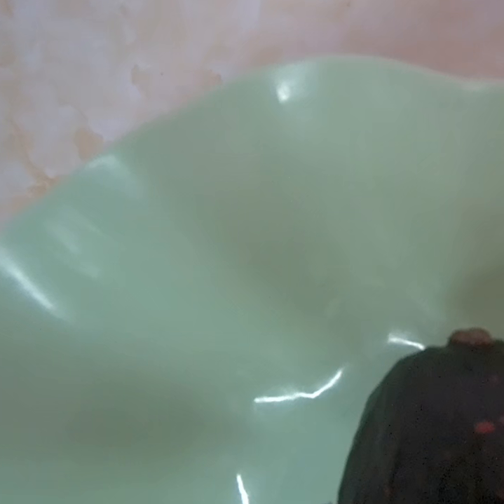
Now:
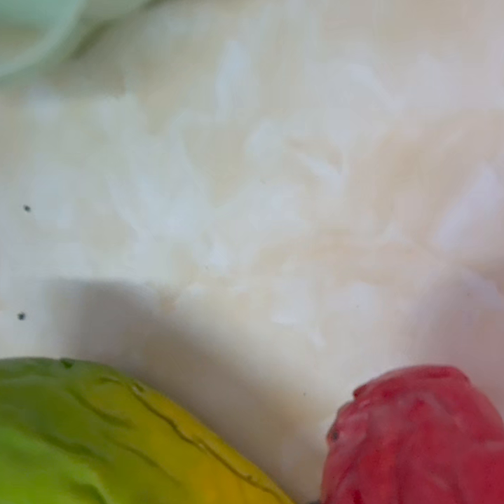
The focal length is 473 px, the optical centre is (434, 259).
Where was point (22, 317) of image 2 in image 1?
out of view
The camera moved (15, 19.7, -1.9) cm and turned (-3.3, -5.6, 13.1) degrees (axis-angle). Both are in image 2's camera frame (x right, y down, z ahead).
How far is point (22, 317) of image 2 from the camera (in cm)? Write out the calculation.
In image 1: out of view, so can't triangulate
Depth by eye ≈ 16.8 cm
